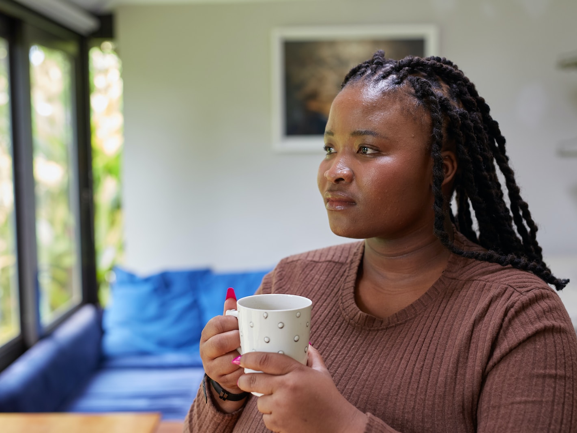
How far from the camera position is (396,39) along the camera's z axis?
3056mm

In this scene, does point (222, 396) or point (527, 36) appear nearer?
point (222, 396)

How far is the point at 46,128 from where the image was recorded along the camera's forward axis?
2857 mm

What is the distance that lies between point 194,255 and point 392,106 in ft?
8.51

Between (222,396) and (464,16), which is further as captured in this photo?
(464,16)

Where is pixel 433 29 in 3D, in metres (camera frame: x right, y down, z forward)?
(0.81, -1.05, 3.02)

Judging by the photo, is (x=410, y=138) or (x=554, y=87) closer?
(x=410, y=138)

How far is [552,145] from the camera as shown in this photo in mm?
3083

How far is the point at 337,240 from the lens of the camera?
3174 millimetres

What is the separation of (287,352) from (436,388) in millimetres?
240

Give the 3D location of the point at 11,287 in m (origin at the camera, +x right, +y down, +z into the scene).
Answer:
(-1.30, 0.33, 2.55)

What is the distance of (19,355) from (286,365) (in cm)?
236

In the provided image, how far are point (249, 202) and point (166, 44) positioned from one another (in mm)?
1036

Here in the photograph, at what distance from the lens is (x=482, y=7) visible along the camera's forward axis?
304 cm

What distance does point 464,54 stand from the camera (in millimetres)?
3053

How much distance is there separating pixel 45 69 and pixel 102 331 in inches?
57.6

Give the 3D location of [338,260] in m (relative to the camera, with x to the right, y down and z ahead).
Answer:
(0.09, 0.08, 0.99)

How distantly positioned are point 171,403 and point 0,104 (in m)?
1.55

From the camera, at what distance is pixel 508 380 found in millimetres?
688

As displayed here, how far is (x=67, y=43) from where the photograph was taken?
3087mm

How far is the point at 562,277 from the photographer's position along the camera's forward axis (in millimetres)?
2401
